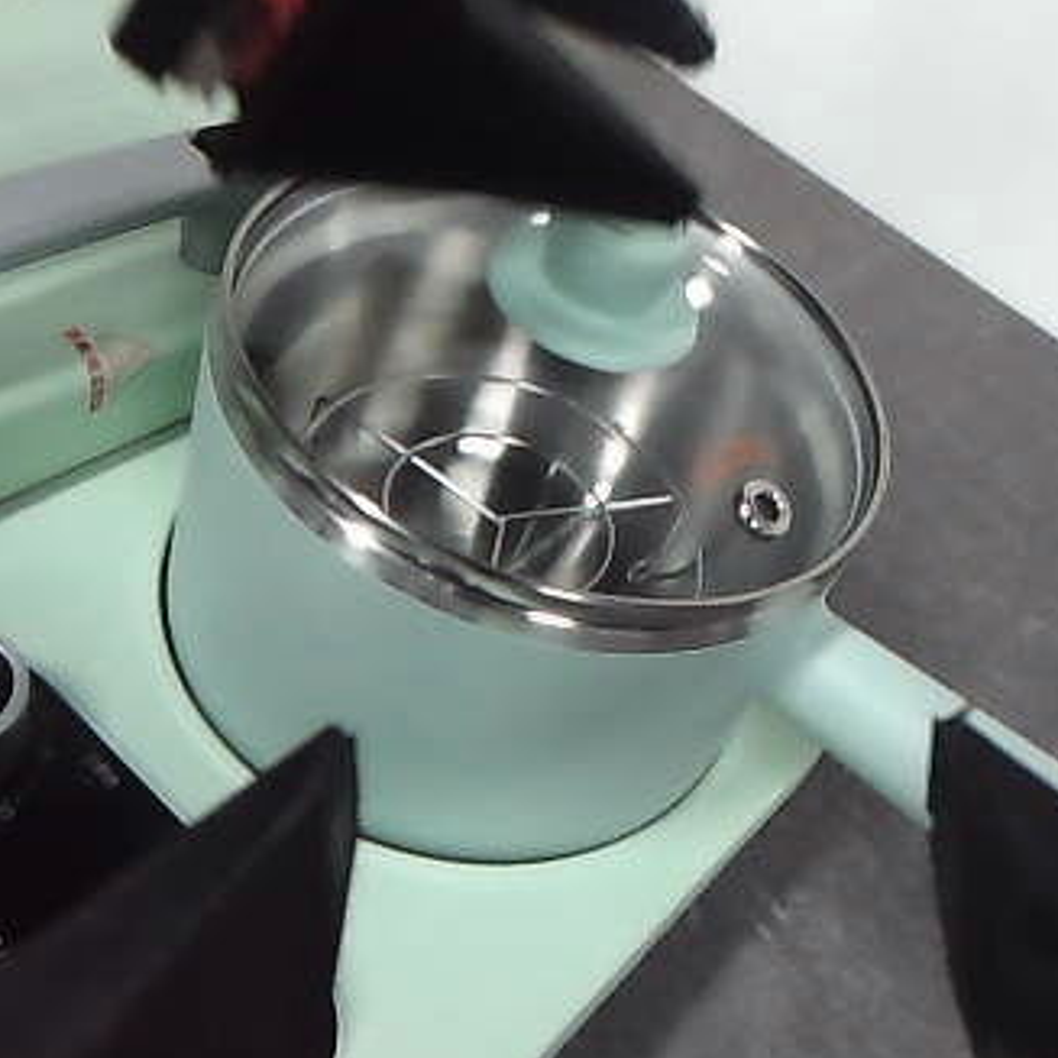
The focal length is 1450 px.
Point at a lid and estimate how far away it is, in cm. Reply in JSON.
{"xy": [596, 435], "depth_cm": 38.9}
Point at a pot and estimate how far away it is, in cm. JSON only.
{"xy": [525, 412], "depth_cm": 38.9}
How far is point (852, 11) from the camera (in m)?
0.734
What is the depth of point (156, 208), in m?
0.356
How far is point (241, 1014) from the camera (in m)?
0.094
